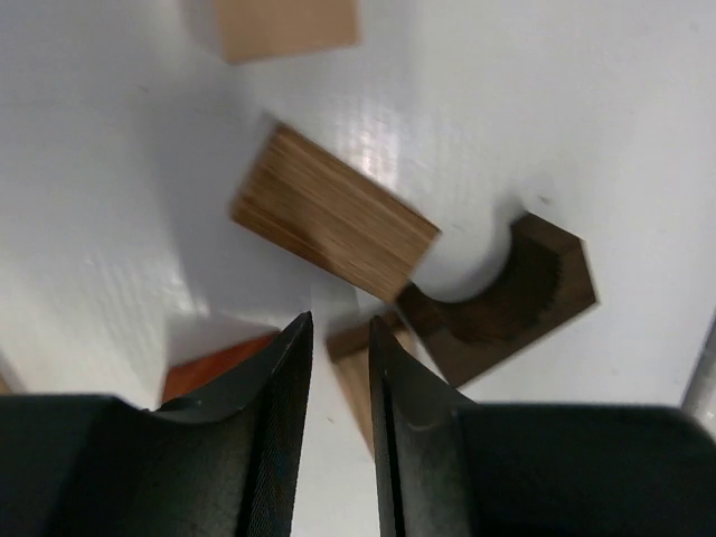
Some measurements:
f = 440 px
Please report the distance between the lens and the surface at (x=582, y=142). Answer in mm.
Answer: 153 mm
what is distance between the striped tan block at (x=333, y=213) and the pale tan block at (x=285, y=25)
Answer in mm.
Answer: 51 mm
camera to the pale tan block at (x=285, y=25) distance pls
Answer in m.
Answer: 0.091 m
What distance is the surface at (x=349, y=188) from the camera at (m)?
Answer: 0.125 m
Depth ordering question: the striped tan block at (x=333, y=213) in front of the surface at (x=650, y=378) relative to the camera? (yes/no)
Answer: yes
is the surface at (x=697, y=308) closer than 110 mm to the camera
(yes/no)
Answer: no
